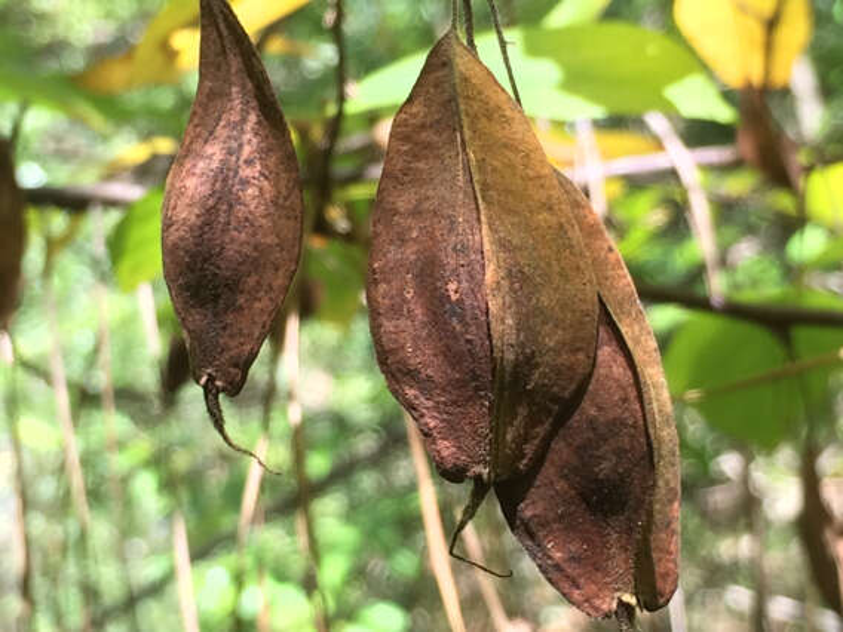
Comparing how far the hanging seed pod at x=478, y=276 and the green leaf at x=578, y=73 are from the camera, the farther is the green leaf.
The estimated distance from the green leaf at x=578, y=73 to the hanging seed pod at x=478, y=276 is 8 centimeters.
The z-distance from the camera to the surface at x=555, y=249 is 13 centimeters.
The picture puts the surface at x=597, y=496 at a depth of 13 centimeters.
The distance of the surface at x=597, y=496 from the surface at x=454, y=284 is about 2 centimeters.
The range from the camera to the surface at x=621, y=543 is 13 centimeters.
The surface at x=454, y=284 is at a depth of 13 centimeters.
